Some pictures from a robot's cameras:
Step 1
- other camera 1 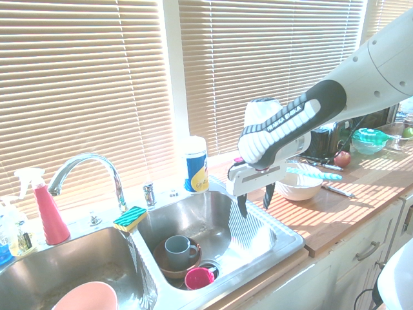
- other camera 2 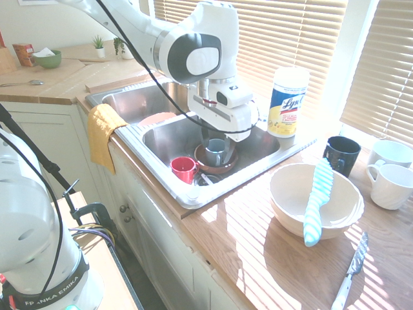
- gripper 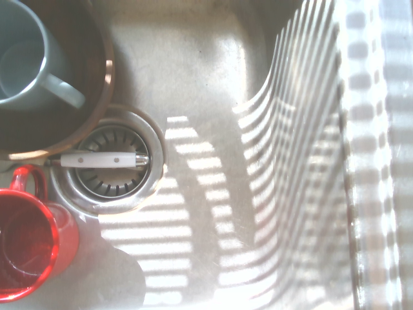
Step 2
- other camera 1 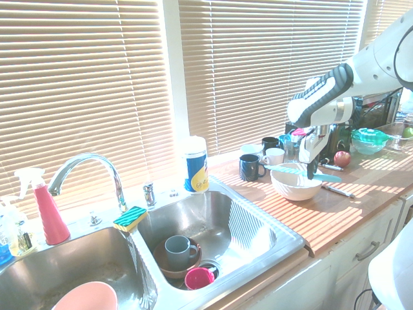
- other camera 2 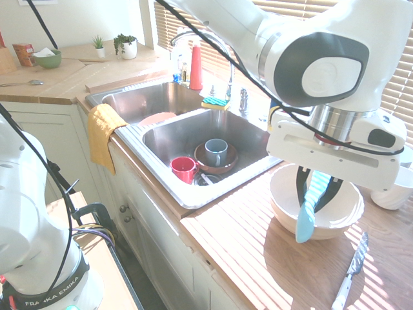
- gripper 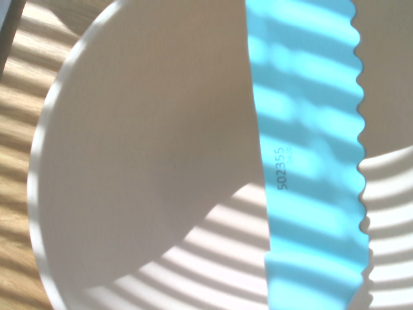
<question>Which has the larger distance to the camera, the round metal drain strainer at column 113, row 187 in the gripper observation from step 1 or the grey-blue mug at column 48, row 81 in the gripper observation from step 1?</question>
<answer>The round metal drain strainer is more distant.</answer>
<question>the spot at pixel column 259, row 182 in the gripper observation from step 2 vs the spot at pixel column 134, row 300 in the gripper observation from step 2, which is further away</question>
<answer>The more distant is the spot at pixel column 259, row 182 in the gripper observation from step 2.</answer>
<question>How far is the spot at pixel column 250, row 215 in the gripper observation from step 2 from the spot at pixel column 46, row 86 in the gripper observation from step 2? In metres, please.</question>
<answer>Around 0.159 m.</answer>
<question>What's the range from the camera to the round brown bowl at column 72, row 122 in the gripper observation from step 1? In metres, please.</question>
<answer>0.373 m, roughly.</answer>
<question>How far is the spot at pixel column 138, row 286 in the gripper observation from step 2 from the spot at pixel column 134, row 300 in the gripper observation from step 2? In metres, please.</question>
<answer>0.008 m or so.</answer>
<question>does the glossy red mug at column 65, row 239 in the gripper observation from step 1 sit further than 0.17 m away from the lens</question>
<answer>yes</answer>
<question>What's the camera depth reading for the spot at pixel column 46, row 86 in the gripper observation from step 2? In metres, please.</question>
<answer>Roughly 0.262 m from the viewpoint.</answer>
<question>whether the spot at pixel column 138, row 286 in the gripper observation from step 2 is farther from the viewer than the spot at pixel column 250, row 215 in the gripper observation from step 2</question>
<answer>no</answer>
